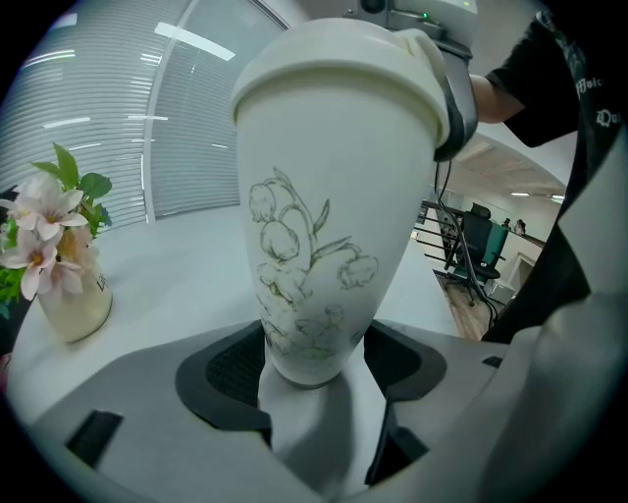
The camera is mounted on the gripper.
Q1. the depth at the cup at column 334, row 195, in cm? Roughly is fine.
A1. 4

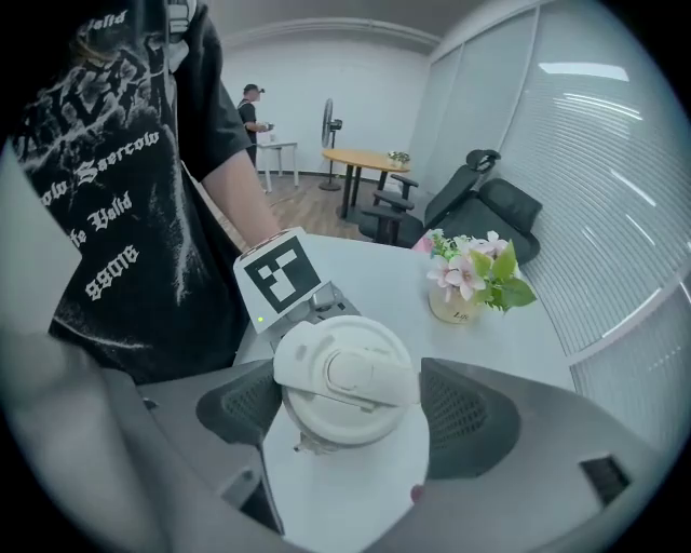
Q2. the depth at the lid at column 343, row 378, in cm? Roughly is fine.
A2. 8

